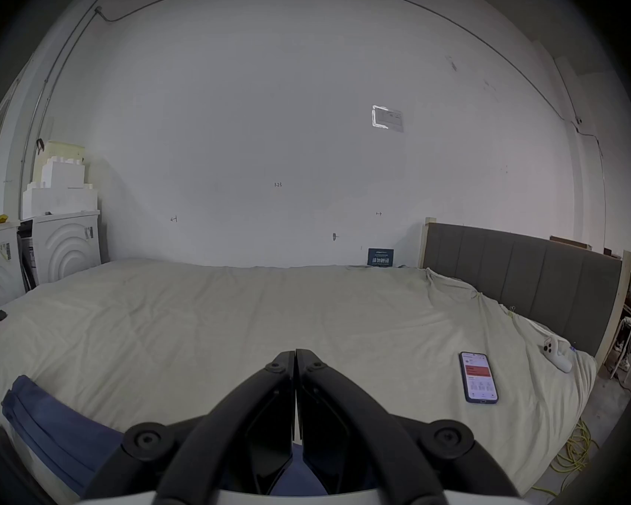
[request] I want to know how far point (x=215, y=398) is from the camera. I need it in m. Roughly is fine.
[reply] 0.27 meters
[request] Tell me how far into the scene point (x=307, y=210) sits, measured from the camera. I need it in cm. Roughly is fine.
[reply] 119 centimeters
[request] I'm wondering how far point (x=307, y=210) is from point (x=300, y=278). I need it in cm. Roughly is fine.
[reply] 44 centimeters
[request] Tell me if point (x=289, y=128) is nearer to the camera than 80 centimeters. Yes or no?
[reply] No
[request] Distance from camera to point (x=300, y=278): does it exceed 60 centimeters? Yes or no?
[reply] Yes
